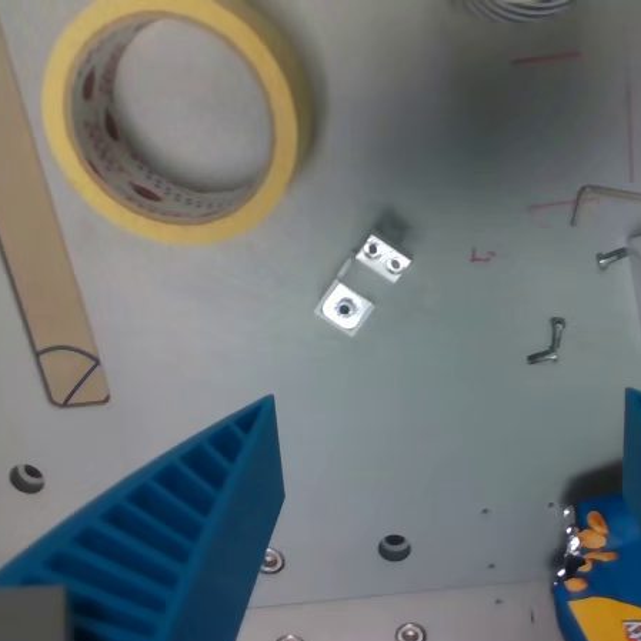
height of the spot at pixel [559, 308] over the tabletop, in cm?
It's 0.0 cm up.
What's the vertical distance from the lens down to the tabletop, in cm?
It's 40.0 cm up.
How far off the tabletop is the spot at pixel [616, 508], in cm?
Its height is 3.5 cm.
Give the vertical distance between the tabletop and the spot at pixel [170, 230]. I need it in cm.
Its height is 4.9 cm.
